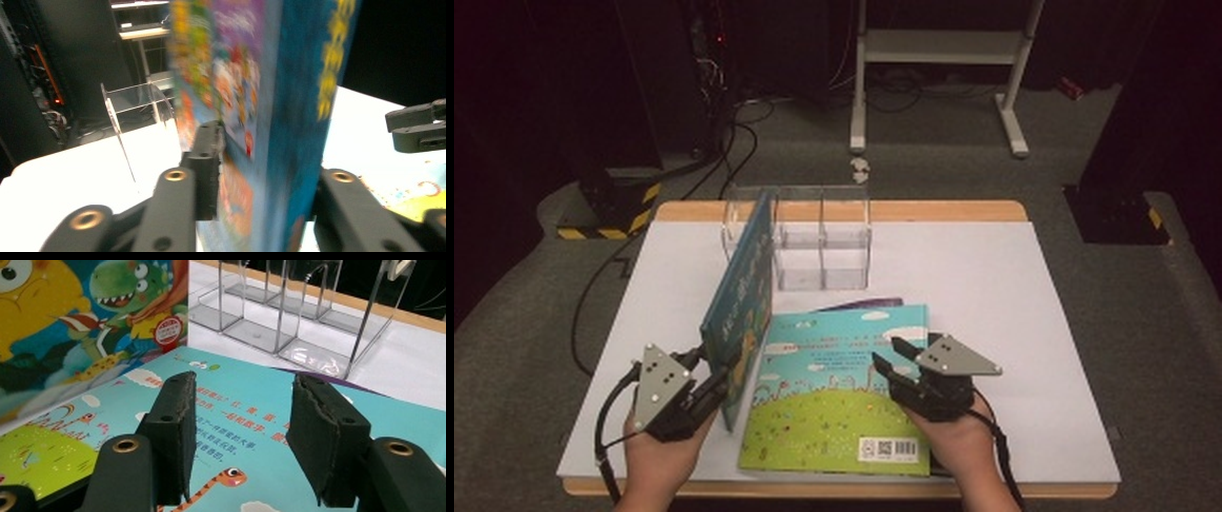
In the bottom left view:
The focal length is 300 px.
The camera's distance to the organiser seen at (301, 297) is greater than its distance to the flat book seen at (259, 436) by 14.5cm.
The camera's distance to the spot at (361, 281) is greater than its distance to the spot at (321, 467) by 182.3cm.
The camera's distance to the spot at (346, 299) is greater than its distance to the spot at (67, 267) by 24.6cm.
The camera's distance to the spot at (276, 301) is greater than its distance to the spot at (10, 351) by 21.1cm.
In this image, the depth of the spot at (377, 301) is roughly 25.5cm.
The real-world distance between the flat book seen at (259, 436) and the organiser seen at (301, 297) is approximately 20.2cm.
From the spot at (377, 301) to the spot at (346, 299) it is 23.3cm.
